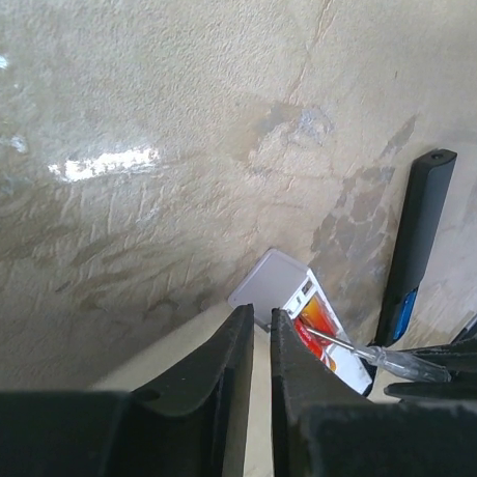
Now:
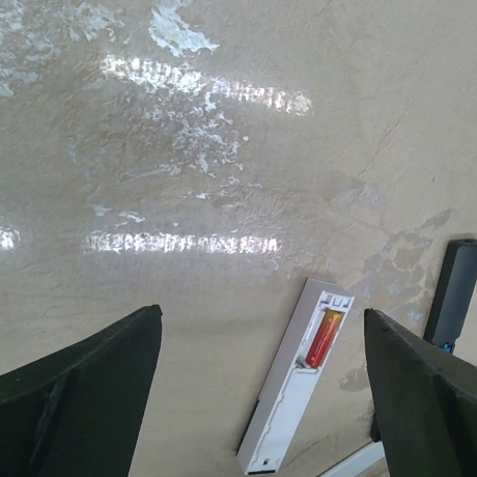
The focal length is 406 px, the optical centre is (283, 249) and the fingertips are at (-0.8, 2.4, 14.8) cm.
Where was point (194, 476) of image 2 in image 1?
out of view
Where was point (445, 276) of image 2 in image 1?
[411, 211]
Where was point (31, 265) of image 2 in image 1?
out of view
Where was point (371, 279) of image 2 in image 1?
[324, 253]
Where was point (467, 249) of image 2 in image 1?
[438, 170]
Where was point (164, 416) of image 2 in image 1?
out of view
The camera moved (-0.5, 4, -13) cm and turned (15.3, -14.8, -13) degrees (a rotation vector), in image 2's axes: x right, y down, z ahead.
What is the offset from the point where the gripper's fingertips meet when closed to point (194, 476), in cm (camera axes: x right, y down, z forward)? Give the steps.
Match in image 1: out of view, so can't triangulate
Estimated depth: about 29.8 cm
Right of the camera: about -6.6 cm
Down from the camera: about 16.9 cm
Offset = (right, down, depth) - fingertips = (-6.6, 16.9, 29.8) - (-0.8, 2.4, 14.8) = (-5.8, 14.5, 15.0) cm
If I closed now, would that point be between the fingertips? no
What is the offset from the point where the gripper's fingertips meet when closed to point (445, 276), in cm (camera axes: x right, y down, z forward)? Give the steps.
Match in image 1: (411, 211)
Lens distortion: small
Without the rotation = (411, 211) rotated by (-15.3, 14.8, 13) degrees = (537, 370)
Parallax in y = 370 - 276 = 94 px
Pixels from centre = 370 - 249 = 121 px
Depth = (focal length * move down - pixels from centre * move ahead) / parallax = (406 * 4 - 121 * (-13)) / 94 = (1624 - (-1573)) / 94 = 3197 / 94 = 34.0 cm
Right of the camera = (x - centre x) * depth / focal length = (445 - 283) * 34.0 / 406 = 13.6 cm
Down from the camera = (y - centre y) * depth / focal length = (276 - 249) * 34.0 / 406 = 2.3 cm
Offset = (right, down, depth) - fingertips = (13.6, 2.3, 34.0) - (-0.8, 2.4, 14.8) = (14.4, -0.1, 19.2) cm
If I closed now, would that point be between the fingertips? no
